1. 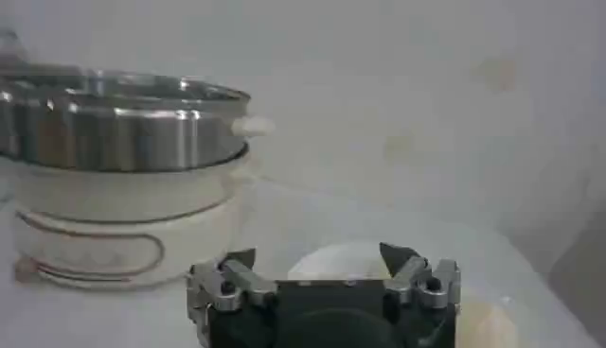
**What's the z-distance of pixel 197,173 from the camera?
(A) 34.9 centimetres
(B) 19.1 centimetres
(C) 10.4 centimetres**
A

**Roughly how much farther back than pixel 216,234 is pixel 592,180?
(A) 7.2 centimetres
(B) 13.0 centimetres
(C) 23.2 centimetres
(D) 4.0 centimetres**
C

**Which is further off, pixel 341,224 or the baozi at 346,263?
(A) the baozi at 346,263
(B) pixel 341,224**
B

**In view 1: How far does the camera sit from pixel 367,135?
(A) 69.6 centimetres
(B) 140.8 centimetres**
A

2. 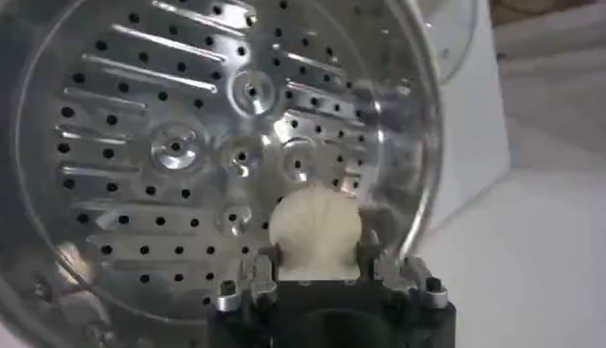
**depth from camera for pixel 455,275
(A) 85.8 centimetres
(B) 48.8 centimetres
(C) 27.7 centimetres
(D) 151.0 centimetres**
B

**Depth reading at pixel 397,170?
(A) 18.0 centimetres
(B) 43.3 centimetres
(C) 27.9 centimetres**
C

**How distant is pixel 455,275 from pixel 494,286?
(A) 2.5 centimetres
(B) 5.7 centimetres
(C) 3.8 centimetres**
B

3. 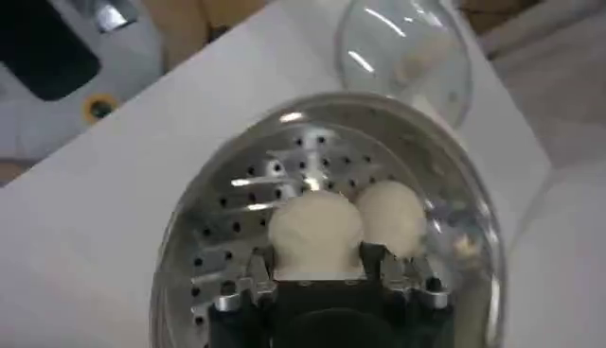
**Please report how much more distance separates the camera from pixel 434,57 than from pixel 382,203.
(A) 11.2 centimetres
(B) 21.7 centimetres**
B

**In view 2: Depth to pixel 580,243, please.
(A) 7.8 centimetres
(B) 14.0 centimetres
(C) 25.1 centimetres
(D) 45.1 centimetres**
D

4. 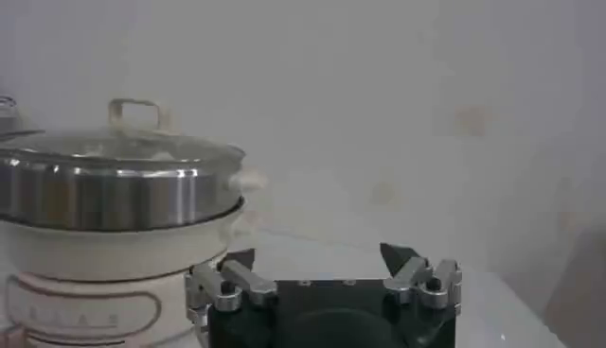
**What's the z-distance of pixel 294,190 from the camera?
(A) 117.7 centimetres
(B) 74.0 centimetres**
B

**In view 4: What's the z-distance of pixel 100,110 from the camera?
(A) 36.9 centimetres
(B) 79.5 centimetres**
B

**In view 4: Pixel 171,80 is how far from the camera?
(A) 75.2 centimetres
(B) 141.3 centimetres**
A

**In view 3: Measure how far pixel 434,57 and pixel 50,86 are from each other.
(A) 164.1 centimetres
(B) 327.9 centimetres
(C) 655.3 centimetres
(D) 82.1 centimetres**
D

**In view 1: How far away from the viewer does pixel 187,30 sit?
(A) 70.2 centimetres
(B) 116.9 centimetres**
A

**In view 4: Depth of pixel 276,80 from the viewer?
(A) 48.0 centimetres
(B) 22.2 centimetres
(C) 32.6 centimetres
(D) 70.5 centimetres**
D

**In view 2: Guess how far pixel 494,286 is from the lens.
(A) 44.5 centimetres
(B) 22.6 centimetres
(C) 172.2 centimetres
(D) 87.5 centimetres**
A

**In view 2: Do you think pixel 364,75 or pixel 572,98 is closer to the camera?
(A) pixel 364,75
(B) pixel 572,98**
A

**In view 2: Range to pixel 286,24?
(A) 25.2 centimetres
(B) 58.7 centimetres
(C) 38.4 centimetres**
A

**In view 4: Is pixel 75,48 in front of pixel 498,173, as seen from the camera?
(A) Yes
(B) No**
B

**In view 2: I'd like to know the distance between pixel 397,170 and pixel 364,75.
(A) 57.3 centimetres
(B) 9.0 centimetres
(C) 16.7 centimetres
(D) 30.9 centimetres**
B

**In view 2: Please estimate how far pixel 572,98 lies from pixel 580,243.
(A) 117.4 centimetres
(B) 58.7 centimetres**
B

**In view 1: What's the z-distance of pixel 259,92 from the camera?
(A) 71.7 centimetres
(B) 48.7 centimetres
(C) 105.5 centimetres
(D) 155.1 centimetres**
A

